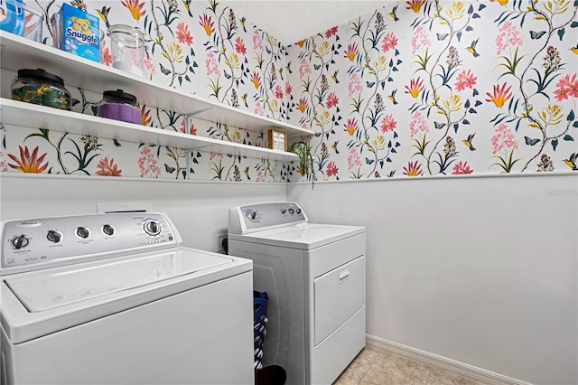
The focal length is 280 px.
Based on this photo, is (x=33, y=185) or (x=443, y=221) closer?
(x=33, y=185)

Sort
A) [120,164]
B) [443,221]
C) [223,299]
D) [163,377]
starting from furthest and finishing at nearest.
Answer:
1. [443,221]
2. [120,164]
3. [223,299]
4. [163,377]

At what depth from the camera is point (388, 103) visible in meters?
2.00

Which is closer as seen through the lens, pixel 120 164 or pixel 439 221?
pixel 120 164

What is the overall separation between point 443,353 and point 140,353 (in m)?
1.84

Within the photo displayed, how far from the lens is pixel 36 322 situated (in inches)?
23.7

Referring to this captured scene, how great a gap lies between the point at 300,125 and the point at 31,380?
7.28ft

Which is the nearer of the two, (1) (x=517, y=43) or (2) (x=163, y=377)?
(2) (x=163, y=377)

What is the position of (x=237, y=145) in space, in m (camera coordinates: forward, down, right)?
(1.72, -0.29, -0.32)

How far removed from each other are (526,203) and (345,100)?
4.40 feet

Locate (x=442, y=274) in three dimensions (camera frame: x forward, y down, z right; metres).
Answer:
(1.81, 0.53, 0.99)

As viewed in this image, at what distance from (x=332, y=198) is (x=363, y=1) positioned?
143cm

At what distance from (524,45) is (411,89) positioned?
0.60m

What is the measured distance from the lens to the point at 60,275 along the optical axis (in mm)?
930

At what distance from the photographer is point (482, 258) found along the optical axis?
1.68 m

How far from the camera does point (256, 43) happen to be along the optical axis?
2.24 metres

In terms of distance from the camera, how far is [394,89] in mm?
1981

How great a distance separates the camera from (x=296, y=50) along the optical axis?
8.13ft

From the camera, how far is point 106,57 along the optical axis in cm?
138

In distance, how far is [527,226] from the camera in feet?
5.10

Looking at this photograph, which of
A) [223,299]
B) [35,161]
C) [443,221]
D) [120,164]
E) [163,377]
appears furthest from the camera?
[443,221]

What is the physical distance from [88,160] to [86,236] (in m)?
0.44

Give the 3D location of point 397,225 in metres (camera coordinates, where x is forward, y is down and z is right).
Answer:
(1.97, 0.23, 0.77)
